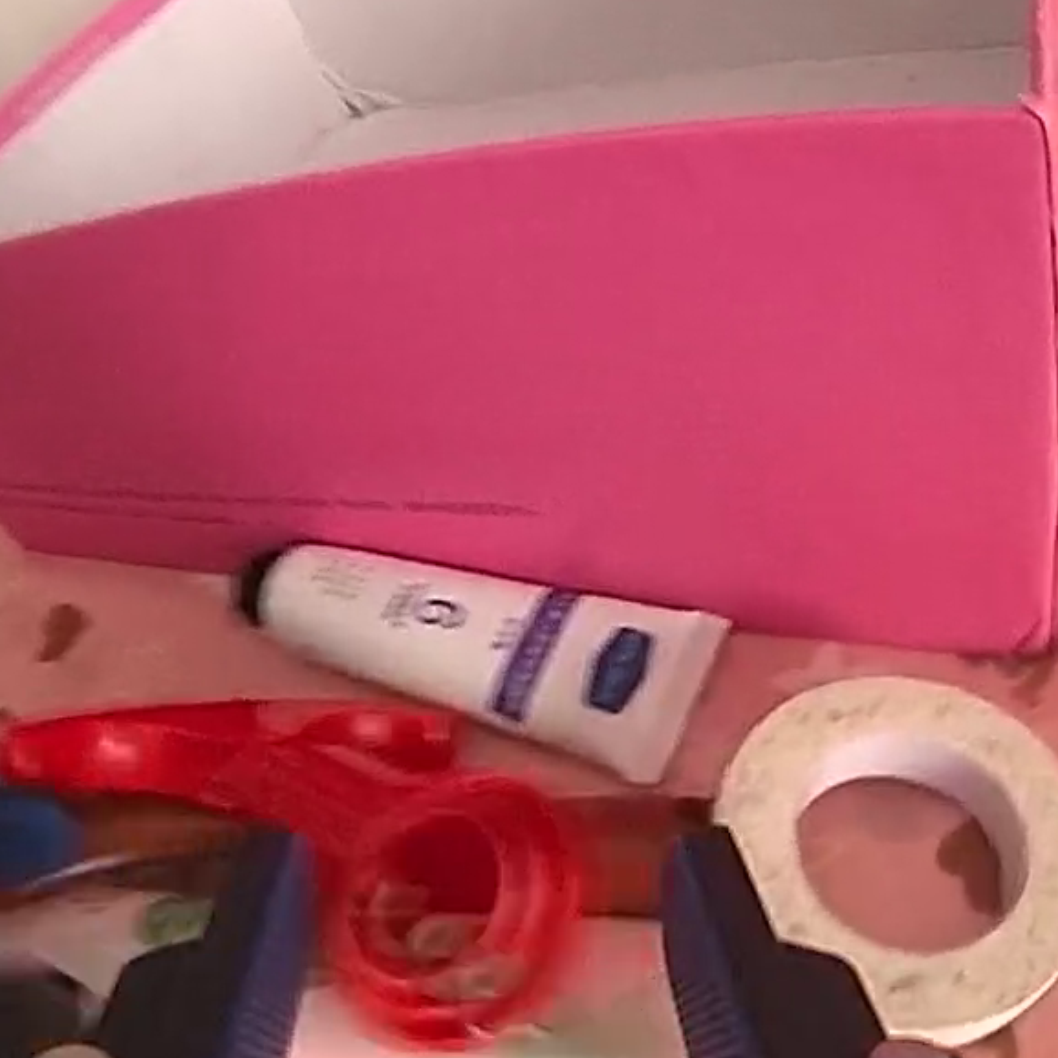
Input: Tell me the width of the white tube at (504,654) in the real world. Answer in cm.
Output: The estimated width of the white tube at (504,654) is 2.8 centimeters.
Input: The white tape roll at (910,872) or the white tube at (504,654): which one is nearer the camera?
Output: Of the white tube at (504,654) and the white tape roll at (910,872), the one nearer the lens is the white tape roll.
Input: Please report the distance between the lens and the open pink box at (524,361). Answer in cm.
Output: In camera coordinates, the open pink box at (524,361) has a depth of 17.4 centimeters.
